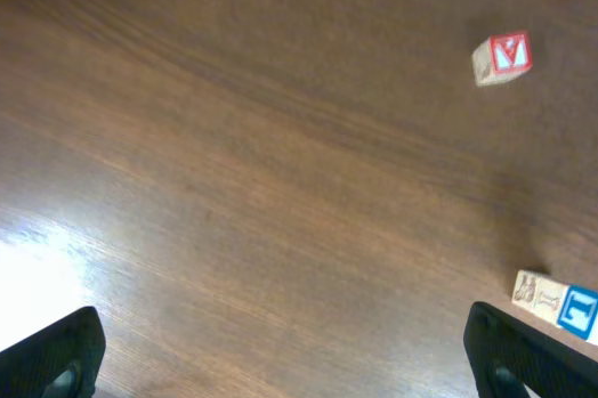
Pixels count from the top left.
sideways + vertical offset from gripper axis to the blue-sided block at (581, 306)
7.7 inches right, then 4.0 inches down
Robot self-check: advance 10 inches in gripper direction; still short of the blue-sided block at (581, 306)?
No
